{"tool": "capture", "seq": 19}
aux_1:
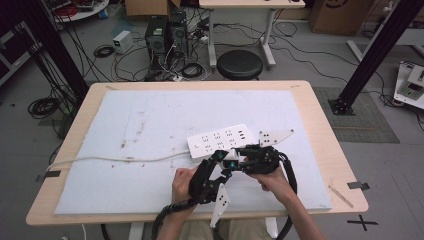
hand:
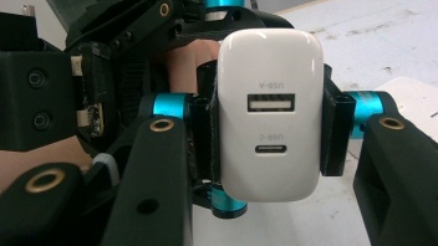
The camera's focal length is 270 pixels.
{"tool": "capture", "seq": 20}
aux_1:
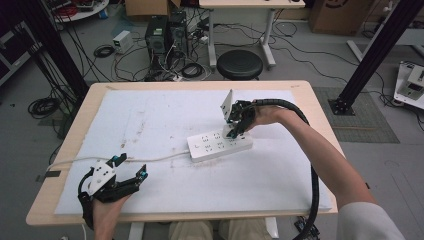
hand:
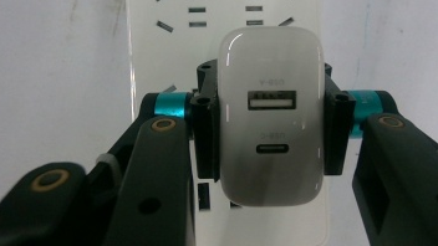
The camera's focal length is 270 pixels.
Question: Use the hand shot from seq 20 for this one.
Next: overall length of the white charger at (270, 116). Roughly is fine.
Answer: 60 mm

